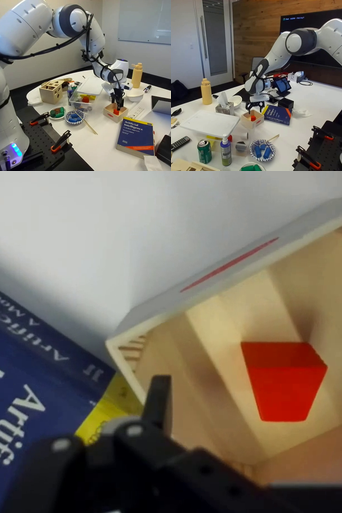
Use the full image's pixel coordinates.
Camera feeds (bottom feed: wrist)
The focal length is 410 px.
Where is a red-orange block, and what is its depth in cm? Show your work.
Pixel: (284, 388)
Opposite edges: (284, 342), (284, 422)
Size in the image = 422 - 342 = 80 px
Physical size ≈ 4.7 cm
Distance = focal length * physical size / size in the image = 410 * 4.7 / 80 = 24.1 cm
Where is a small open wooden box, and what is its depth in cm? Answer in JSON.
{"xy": [335, 281], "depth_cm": 23.5}
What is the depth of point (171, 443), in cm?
10.9
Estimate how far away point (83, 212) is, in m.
0.223
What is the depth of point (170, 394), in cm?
14.2
